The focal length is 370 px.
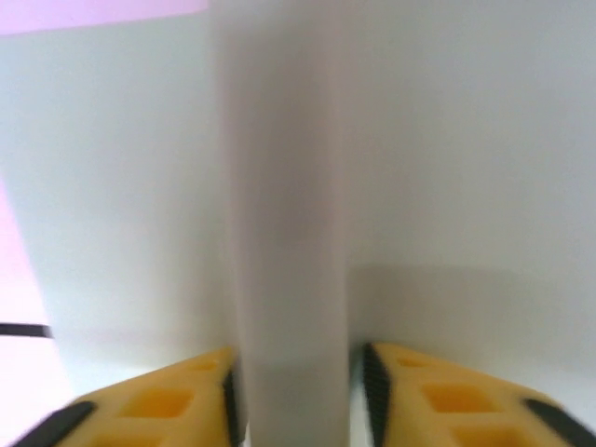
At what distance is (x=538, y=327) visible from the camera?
87 mm

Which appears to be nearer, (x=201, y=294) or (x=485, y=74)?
(x=485, y=74)

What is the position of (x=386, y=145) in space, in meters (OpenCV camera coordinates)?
(0.019, -0.017, 0.077)

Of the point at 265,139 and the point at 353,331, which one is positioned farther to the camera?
the point at 353,331

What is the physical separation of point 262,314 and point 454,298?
46mm

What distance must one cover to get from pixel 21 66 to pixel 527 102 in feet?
0.345

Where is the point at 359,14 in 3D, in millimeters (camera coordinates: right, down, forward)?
(12, -40, 68)

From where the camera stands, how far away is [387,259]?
3.33 inches

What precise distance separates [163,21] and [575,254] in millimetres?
100

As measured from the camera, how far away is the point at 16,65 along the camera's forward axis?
78mm

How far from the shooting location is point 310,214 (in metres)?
0.072

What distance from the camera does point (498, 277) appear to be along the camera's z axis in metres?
0.084

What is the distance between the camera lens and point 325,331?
0.076 meters

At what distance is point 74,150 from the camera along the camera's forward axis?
83mm

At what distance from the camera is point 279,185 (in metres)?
0.070

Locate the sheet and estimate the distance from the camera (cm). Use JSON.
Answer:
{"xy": [447, 168], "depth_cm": 7.7}

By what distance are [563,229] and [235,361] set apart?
0.078 meters
